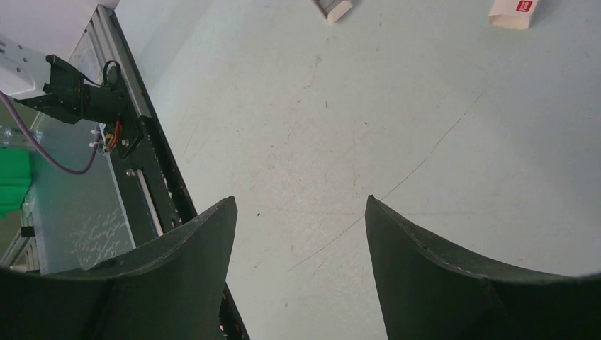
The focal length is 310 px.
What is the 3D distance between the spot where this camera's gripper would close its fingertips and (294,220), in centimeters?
20.0

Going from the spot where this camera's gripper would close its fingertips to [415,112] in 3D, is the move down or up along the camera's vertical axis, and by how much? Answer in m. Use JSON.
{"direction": "up", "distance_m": 0.070}

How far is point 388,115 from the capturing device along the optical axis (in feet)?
0.981

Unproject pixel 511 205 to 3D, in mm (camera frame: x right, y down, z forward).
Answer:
(163, 28, 237)

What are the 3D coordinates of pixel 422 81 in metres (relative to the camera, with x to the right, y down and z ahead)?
(0.111, -0.083, 0.284)

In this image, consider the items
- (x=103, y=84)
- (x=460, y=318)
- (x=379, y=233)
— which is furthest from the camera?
(x=103, y=84)

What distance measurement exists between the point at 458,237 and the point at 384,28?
0.702 ft

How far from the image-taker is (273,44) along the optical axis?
391mm

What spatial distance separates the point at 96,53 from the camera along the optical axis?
2.224 feet

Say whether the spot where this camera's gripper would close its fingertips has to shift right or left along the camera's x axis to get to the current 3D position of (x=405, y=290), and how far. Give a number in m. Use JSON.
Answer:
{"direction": "right", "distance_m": 0.033}

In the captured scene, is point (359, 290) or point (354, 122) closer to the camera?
point (359, 290)

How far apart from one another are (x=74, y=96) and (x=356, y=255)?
50.5cm

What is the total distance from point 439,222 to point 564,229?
0.275 feet

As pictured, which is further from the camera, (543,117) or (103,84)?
(103,84)

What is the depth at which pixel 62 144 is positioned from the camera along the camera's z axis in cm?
72.7

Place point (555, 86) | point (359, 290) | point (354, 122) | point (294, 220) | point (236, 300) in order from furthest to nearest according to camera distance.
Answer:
point (236, 300)
point (294, 220)
point (354, 122)
point (359, 290)
point (555, 86)

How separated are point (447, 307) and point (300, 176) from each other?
284 mm

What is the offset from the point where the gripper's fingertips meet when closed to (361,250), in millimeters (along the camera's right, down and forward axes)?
(59, 62, 150)

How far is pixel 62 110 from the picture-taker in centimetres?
47.9

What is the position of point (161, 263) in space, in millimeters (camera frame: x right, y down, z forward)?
(-34, 23, 74)

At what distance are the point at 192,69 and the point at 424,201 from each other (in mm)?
398

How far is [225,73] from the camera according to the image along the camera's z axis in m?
0.436

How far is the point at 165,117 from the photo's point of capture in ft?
1.666

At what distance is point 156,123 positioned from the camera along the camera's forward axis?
0.533 m

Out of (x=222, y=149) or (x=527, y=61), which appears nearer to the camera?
(x=527, y=61)

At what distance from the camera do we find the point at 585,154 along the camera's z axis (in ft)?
0.709

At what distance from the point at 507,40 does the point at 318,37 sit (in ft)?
0.621
